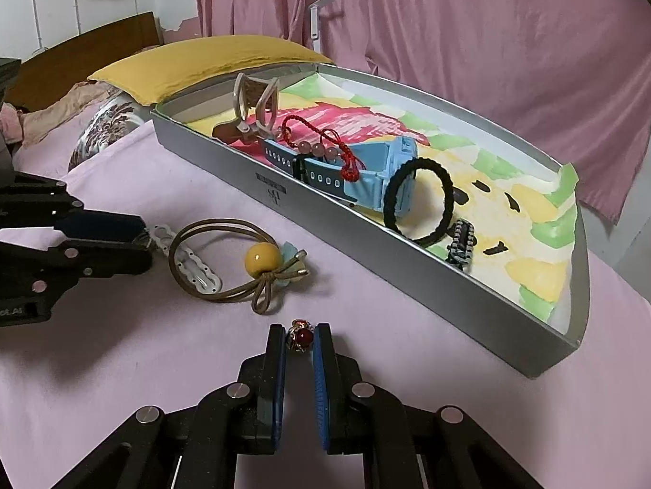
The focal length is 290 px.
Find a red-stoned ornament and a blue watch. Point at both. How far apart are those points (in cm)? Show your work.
Red-stoned ornament: at (300, 337), depth ≈ 12.1 cm
Blue watch: at (364, 175), depth ≈ 15.3 cm
Offset across the image ≈ 8.6 cm
Depth offset = 15.3 − 12.1 = 3.2 cm
Distance = √(offset across the image² + depth offset²) = √(8.6² + 3.2²) = 9.2 cm
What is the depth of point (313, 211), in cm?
15.2
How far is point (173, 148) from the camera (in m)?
0.231
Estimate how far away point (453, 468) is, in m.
0.045
